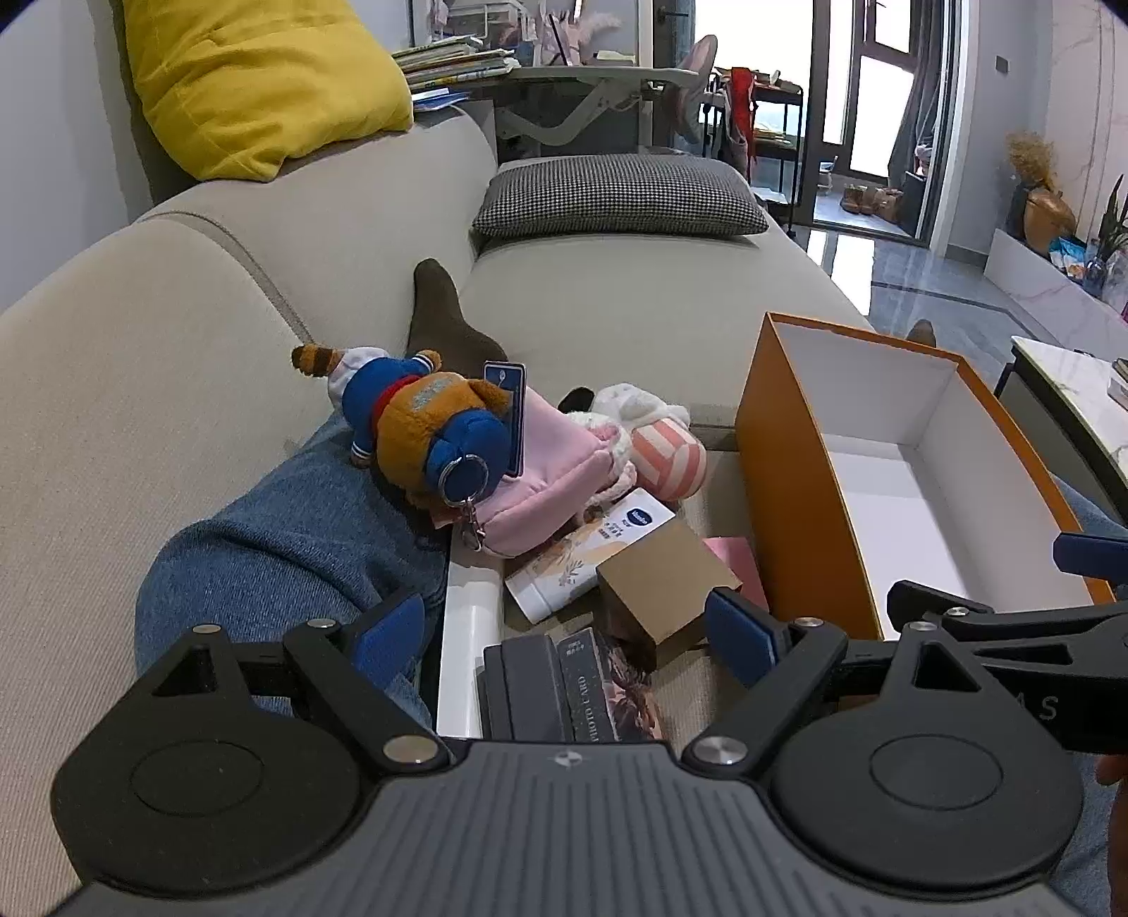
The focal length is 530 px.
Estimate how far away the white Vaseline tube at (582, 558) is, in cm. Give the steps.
Physical size ≈ 10.7 cm
Edges: (517, 603), (663, 504)
Size in pixels = √((663 - 517)² + (603 - 504)²) = 176 px
Distance = focal length × physical size / size in pixels = 530 × 10.7 / 176 = 32.2 cm
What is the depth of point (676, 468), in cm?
33.3
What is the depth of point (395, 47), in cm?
91.9
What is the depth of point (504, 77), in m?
0.966
